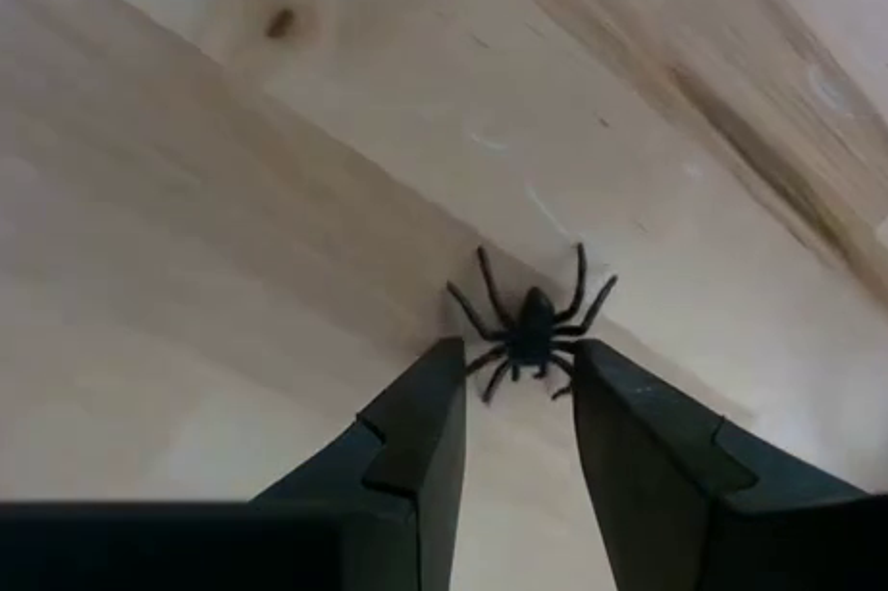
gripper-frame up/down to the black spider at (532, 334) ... Up by 0.6 centimetres
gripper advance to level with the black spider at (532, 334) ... 0.6 centimetres
